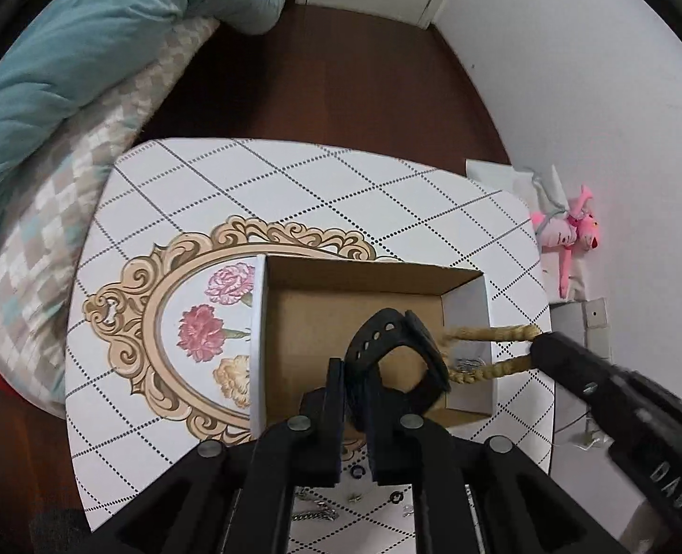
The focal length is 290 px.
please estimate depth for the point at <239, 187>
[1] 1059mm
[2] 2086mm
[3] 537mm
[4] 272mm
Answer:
4
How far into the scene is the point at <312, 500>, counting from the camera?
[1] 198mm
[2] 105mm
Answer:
1
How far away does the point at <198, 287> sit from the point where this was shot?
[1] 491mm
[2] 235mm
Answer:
2
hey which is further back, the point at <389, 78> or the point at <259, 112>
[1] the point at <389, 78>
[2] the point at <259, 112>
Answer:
1
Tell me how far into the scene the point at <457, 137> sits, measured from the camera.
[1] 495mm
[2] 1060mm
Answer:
2
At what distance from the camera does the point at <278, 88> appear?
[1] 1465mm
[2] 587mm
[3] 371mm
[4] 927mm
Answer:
4
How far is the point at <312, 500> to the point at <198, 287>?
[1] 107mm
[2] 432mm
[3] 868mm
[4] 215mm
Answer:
4
